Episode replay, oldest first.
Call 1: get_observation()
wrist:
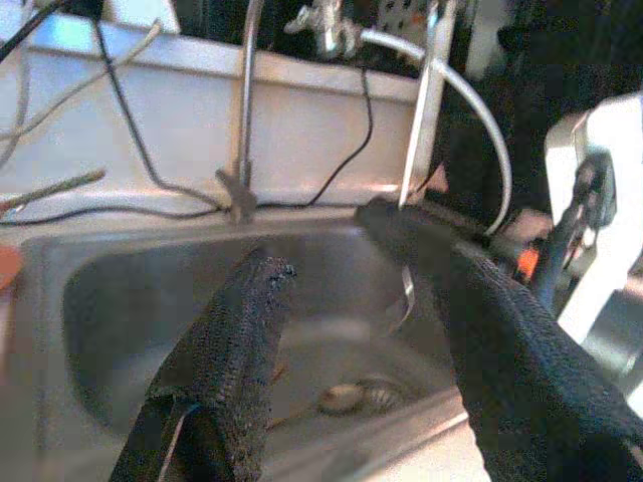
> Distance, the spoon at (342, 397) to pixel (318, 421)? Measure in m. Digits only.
0.053
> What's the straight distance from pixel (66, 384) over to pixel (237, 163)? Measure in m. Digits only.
0.369
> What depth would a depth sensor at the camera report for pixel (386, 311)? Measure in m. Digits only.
0.633
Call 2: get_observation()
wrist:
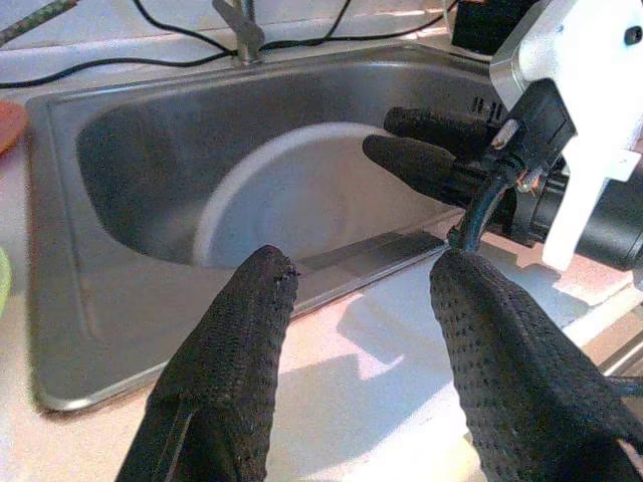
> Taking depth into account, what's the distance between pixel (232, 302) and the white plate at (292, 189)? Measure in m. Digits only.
0.224
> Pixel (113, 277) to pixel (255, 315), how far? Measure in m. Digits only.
0.155
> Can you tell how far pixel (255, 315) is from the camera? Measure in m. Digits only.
0.075
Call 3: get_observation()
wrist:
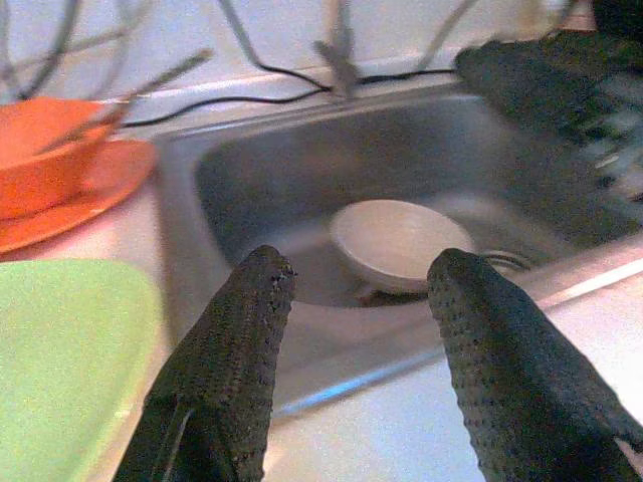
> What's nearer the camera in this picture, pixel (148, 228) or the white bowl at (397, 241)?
pixel (148, 228)
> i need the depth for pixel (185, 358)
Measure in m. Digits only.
0.066
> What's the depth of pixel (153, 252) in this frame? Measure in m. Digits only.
0.276
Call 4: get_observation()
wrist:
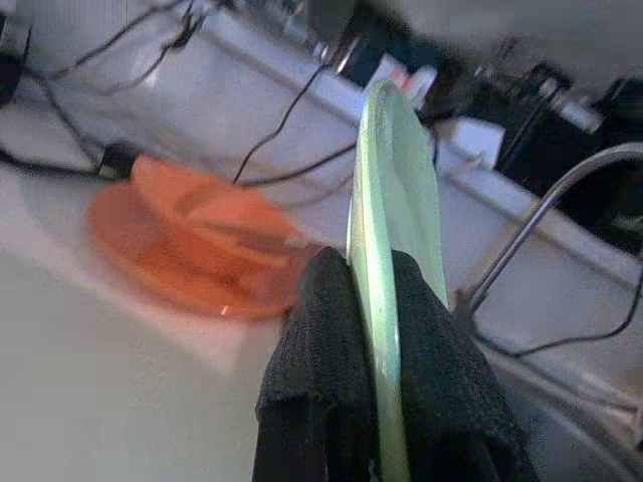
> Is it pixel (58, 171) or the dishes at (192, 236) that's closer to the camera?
dishes at (192, 236)
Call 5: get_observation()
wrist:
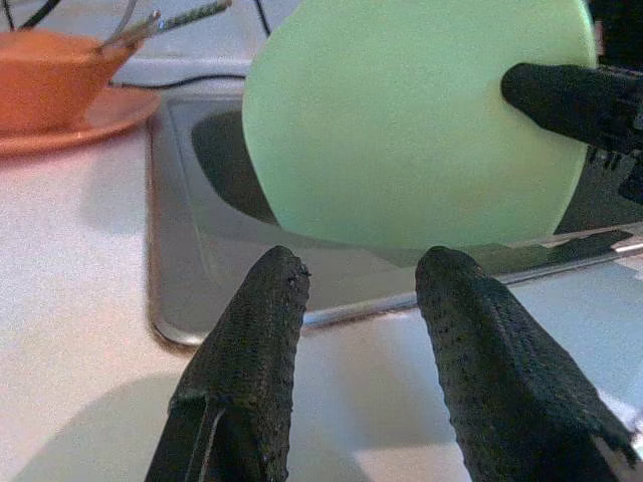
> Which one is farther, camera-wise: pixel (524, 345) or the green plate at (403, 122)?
green plate at (403, 122)
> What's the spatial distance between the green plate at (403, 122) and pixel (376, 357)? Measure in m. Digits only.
0.141
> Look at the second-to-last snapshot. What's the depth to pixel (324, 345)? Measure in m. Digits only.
0.062
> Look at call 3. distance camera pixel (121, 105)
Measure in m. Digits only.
0.334
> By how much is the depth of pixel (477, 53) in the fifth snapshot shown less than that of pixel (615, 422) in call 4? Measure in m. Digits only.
0.442
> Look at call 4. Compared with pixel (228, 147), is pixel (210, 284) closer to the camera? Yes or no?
Yes.
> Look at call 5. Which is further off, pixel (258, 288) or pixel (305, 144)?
pixel (305, 144)
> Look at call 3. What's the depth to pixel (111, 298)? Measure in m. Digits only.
0.222
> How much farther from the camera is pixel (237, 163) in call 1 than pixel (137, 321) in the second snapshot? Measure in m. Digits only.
0.379
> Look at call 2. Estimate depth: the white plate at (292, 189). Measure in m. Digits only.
0.296
